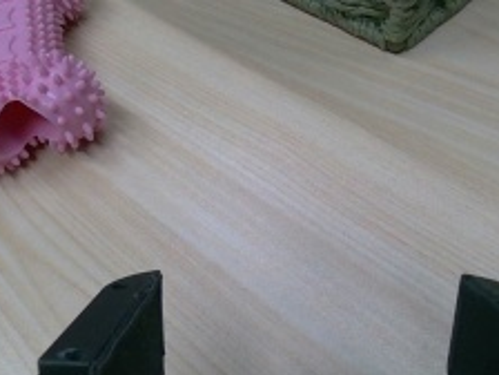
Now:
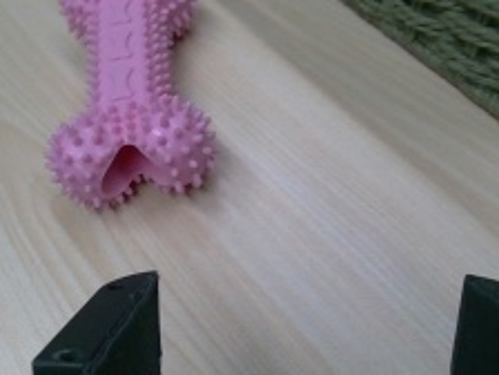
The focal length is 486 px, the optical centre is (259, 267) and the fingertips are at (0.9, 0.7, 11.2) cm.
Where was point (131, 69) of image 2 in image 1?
[14, 37]
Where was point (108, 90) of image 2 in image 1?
out of view
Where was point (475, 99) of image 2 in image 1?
[355, 32]
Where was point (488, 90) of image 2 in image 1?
[364, 19]
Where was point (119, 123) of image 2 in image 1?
[1, 82]
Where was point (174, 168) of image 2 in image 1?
[60, 116]
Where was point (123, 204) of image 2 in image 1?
[21, 168]
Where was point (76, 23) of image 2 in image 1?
out of view
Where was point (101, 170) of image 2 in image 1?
out of view
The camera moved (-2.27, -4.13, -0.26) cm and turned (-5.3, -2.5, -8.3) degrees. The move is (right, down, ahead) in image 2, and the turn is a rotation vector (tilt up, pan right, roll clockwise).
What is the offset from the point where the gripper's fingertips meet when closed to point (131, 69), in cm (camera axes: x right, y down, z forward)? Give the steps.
In image 1: (14, 37)
Lens distortion: small
Corrected for the turn = (14, 37) rotated by (5.3, 2.5, 8.3) degrees = (68, -49)
Disparity in y = -49 - 69 = -118 px
Pixels from centre = -49 - 267 = -316 px
Depth = (focal length * move down - pixels from centre * move ahead) / disparity = (486 * (-4.13) - (-316) * (-0.26)) / (-118) = (-2007.18 - 82.16) / (-118) = -2089.34 / (-118) = 17.7 cm
Right of the camera = (x - centre x) * depth / focal length = (131 - 259) * 17.7 / 486 = -4.7 cm
Down from the camera = (y - centre y) * depth / focal length = (69 - 267) * 17.7 / 486 = -7.2 cm
Offset = (right, down, depth) - fingertips = (-4.7, -7.2, 17.7) - (0.9, 0.7, 11.2) = (-5.6, -7.9, 6.5) cm
Is that point where the fingertips would close? no
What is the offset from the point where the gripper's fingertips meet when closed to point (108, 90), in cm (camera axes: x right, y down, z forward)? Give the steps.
In image 1: out of view, so can't triangulate
Depth ~ 17.2 cm
Right of the camera = (x - centre x) * depth / focal length = (108 - 259) * 17.2 / 486 = -5.3 cm
Down from the camera = (y - centre y) * depth / focal length = (90 - 267) * 17.2 / 486 = -6.3 cm
Offset = (right, down, depth) - fingertips = (-5.3, -6.3, 17.2) - (0.9, 0.7, 11.2) = (-6.2, -7.0, 6.0) cm
Is that point where the fingertips would close? no
